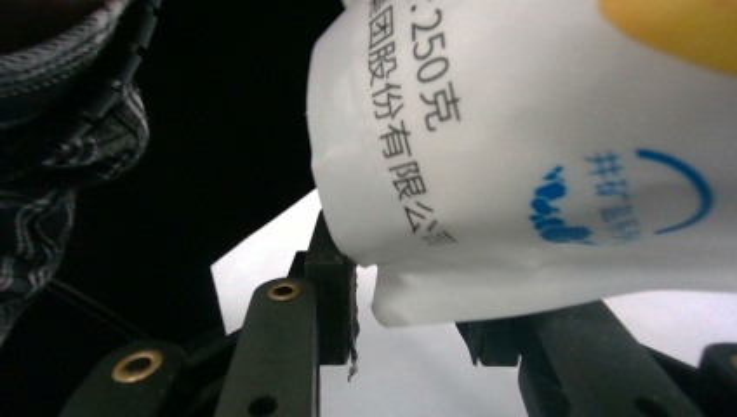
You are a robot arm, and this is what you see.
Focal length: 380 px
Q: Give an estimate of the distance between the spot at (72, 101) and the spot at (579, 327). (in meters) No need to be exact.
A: 0.17 meters
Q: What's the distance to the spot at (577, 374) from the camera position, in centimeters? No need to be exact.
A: 5 centimeters
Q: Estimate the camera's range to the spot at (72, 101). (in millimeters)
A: 138 millimeters
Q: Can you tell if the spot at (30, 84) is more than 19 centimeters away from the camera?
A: No
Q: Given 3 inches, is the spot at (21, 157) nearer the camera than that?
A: No
